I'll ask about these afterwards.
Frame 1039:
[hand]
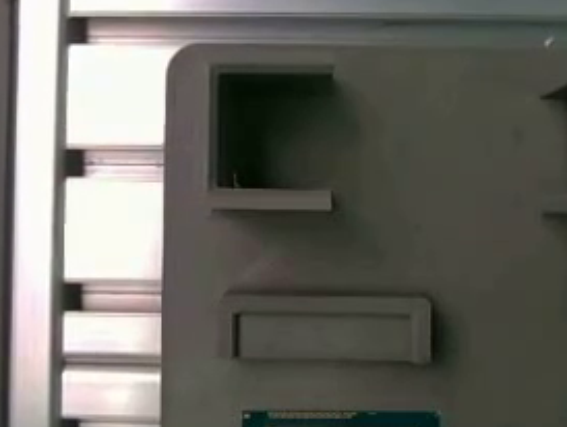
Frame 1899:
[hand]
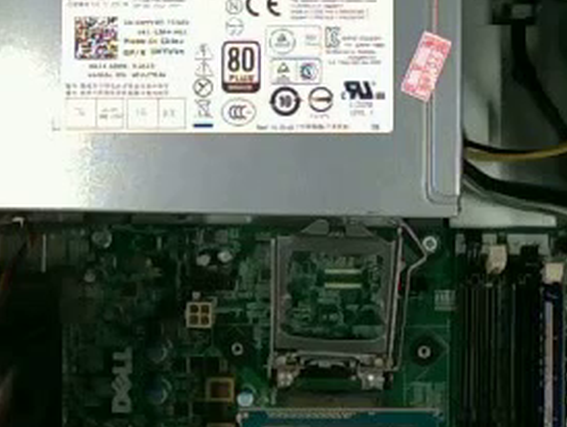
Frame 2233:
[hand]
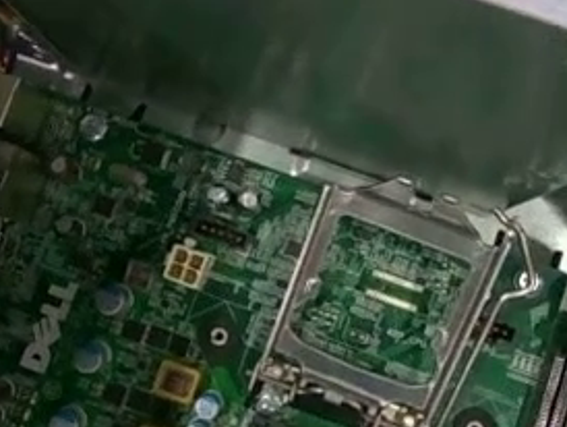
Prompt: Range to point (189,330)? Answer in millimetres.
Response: 232

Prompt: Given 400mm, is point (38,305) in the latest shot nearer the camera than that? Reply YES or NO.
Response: YES.

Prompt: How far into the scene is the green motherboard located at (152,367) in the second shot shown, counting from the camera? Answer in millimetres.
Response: 335

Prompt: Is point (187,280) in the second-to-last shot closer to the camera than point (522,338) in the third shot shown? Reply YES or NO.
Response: NO.

